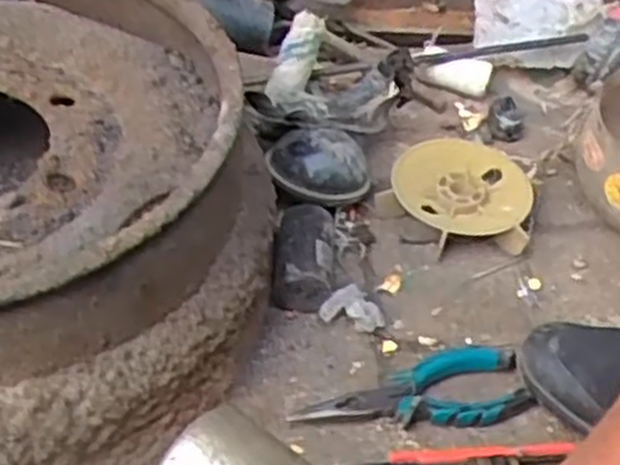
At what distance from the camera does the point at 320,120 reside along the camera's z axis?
71.5 centimetres

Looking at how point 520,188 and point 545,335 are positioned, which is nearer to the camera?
point 545,335

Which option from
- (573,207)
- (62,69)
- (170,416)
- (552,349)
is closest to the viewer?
(170,416)

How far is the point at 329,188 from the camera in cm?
68.3

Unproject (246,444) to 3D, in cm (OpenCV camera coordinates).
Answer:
(-2.4, 8.2, 32.7)

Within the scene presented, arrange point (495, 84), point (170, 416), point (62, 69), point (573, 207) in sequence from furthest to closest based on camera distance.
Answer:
point (495, 84)
point (573, 207)
point (62, 69)
point (170, 416)

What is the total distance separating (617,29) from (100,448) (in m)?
0.631

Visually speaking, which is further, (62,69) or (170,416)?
(62,69)

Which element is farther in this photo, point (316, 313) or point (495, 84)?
point (495, 84)

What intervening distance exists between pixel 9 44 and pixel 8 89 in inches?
2.03

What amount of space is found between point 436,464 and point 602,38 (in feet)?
1.609

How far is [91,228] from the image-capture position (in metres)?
0.499

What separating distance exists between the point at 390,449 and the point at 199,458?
24.9 cm

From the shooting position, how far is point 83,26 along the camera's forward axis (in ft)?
2.181

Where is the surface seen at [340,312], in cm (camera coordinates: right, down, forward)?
(2.2, 5.8, 61.9)

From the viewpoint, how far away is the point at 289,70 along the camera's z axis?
770 mm

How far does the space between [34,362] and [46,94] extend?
25.2 cm

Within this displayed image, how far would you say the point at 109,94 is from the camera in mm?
627

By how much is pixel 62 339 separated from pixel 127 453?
3.92 inches

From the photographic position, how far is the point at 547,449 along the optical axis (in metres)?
0.543

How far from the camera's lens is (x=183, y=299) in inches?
20.33

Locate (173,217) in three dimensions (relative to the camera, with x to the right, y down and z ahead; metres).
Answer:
(-0.073, -0.008, 0.460)

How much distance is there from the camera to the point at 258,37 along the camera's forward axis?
838mm
